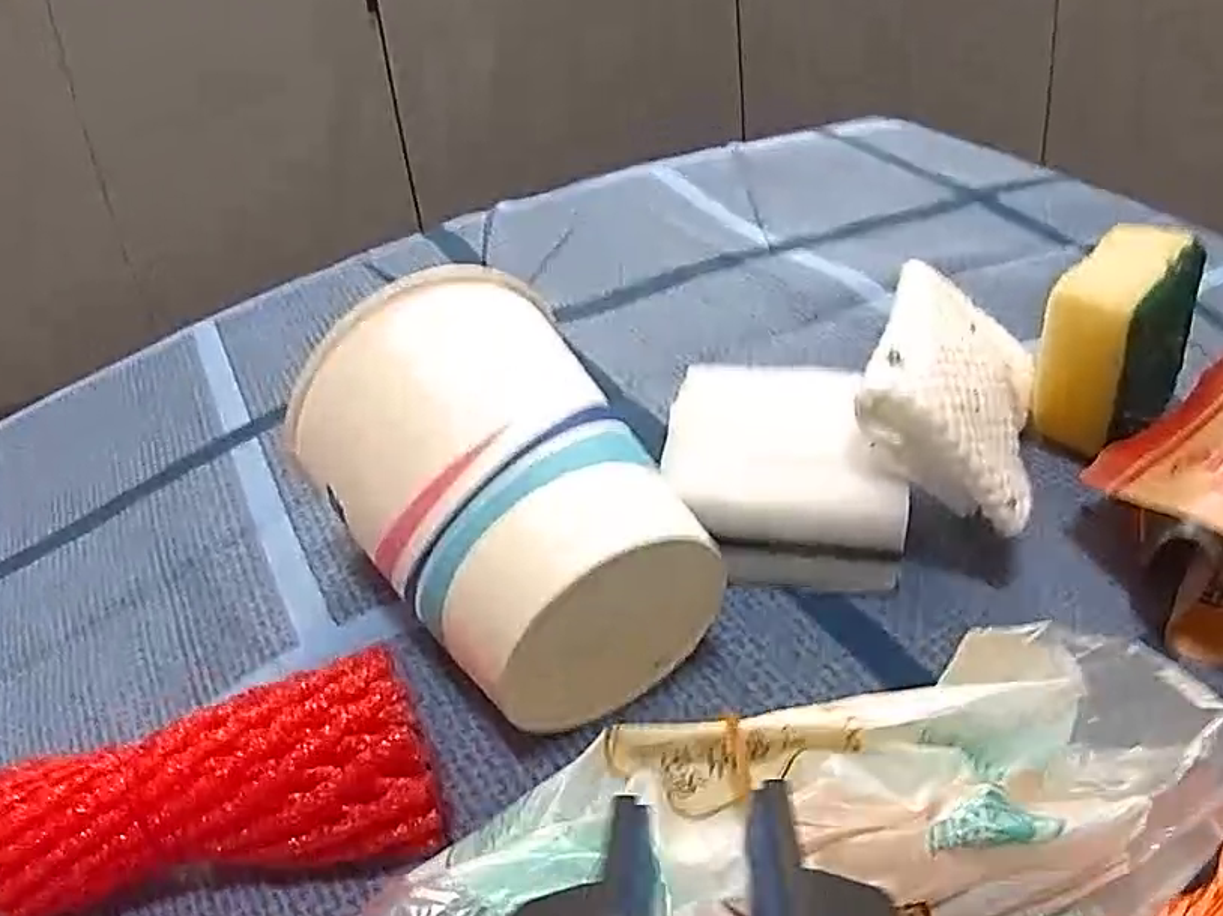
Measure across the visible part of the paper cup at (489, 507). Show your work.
True size ≈ 5.4 cm
Opposite edges: (392, 586), (610, 410)
Size in pixels = sqrt((610 - 392)^2 + (586 - 410)^2) = 280 px
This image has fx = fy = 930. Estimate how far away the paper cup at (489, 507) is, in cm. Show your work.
Distance from the camera = focal length * true size / size in pixels = 930 * 5.4 / 280 = 17.9 cm
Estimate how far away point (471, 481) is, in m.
0.165
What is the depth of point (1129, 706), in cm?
14.0
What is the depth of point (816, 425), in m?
0.211
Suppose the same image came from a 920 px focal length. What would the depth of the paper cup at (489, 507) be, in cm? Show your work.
Distance from the camera = focal length * true size / size in pixels = 920 * 5.4 / 280 = 17.7 cm
